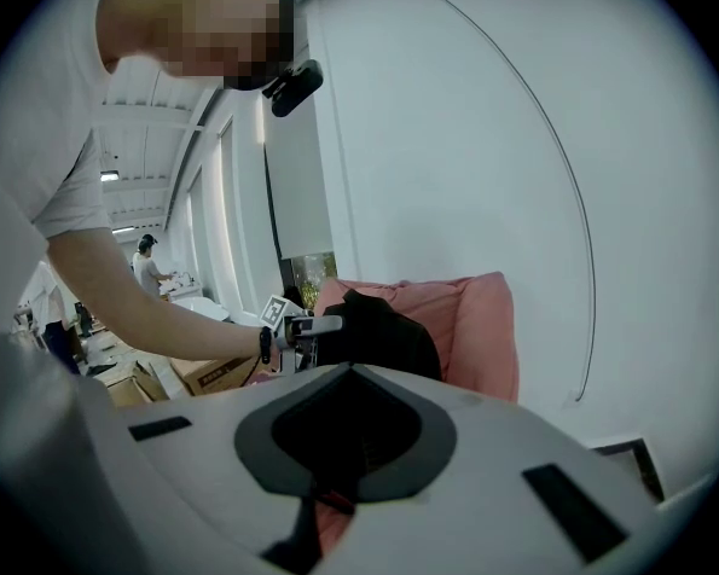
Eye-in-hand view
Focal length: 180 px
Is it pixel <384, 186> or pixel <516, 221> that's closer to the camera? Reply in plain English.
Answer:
In the comparison between pixel <384, 186> and pixel <516, 221>, the closer to the camera is pixel <516, 221>.
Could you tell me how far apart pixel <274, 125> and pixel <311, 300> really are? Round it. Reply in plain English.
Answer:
Straight-line distance, pixel <274, 125> to pixel <311, 300>: 55 inches.
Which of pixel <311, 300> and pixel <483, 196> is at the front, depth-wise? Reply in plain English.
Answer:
Comparing pixel <311, 300> with pixel <483, 196>, the nearer to the camera is pixel <483, 196>.
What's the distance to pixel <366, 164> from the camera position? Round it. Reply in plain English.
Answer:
Pixel <366, 164> sits 22 inches from the camera.
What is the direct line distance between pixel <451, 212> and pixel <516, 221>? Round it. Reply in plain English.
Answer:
The actual distance between pixel <451, 212> and pixel <516, 221> is close to 7 inches.
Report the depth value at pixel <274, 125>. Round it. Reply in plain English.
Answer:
The distance between the camera and pixel <274, 125> comes out to 38 inches.
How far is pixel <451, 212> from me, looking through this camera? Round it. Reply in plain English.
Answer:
The estimated depth of pixel <451, 212> from the camera is 19 inches.
